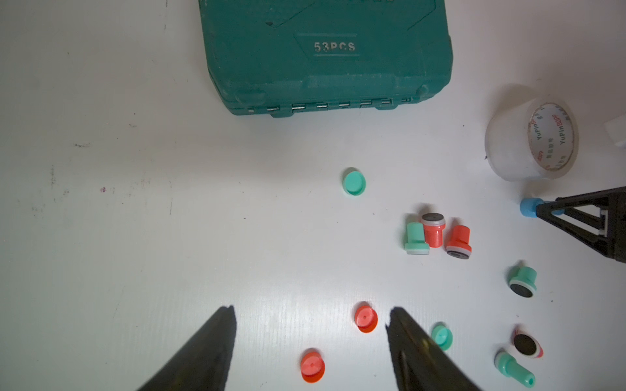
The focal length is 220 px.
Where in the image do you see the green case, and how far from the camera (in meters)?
(325, 57), 0.196 meters

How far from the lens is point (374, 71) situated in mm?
207

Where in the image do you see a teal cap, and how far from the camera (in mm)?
(354, 183), 256 mm

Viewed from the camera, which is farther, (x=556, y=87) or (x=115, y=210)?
(x=556, y=87)

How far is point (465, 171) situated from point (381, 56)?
190mm

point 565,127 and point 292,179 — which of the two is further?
point 565,127

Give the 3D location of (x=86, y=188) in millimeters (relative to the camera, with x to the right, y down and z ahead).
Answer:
(-206, -6, 199)

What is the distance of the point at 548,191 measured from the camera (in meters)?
0.330

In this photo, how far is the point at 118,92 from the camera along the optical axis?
206 mm

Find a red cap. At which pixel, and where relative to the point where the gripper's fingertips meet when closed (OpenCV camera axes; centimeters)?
(365,317), offset (6.2, 8.3, 15.9)

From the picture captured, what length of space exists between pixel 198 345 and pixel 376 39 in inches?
9.87

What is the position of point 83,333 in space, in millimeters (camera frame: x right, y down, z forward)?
(-205, 116, 195)

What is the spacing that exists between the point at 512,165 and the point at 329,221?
0.826 ft

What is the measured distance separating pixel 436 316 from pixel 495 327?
100mm

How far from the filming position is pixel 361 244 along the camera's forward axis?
0.258 meters

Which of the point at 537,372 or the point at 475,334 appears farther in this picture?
the point at 537,372

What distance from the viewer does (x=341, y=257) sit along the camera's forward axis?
0.828 ft

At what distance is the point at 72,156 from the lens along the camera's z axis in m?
0.197

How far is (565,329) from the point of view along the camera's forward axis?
1.088 ft

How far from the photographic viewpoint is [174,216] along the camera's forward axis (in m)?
0.214
